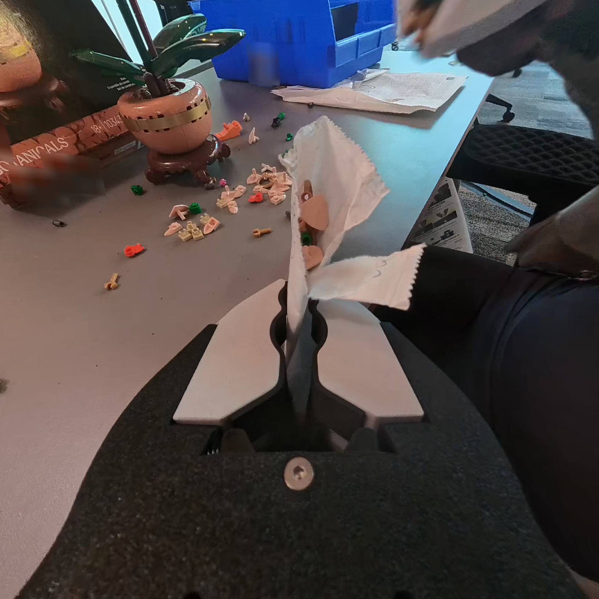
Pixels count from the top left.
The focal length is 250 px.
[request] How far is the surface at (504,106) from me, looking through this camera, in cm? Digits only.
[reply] 179.5
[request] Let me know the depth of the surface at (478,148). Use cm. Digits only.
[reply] 34.7
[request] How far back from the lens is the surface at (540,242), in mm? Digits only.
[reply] 253
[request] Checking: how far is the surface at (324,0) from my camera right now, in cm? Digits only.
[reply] 32.2
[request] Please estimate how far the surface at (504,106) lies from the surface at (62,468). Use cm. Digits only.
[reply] 272.4
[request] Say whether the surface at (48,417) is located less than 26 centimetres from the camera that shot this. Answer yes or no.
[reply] Yes
